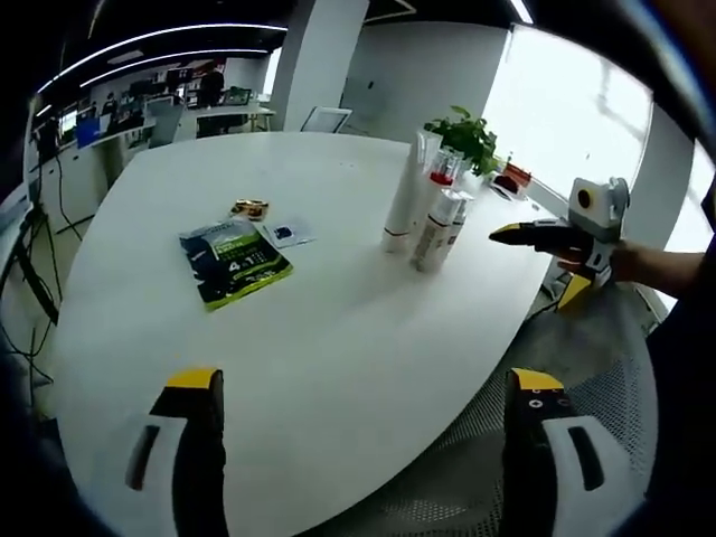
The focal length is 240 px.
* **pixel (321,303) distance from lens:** 0.8 feet
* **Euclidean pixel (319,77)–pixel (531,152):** 8.4 feet
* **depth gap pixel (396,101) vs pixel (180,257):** 7.7 feet
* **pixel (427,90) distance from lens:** 7.3 feet
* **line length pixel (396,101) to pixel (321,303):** 10.8 feet
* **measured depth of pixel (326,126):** 4.2 feet
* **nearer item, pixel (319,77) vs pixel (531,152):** Pixel (531,152)
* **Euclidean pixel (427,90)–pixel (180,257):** 10.2 feet
